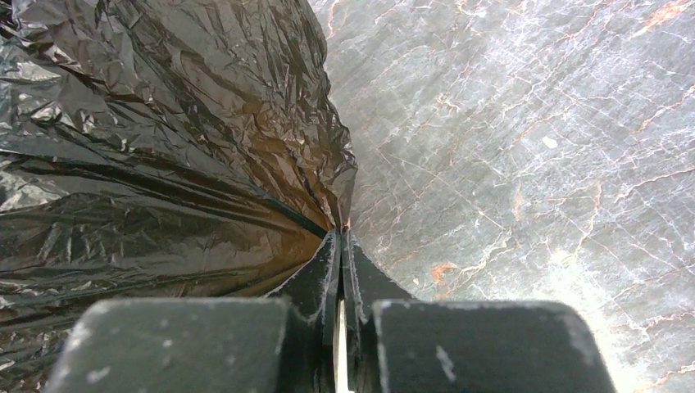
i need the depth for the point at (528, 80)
27.5 cm.
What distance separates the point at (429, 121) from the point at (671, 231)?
17.9 cm.
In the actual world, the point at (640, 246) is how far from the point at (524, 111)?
11.9 cm.
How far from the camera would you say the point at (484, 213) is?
26.8 cm.
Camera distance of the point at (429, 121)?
30.4 cm.
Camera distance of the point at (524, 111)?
27.1 cm.
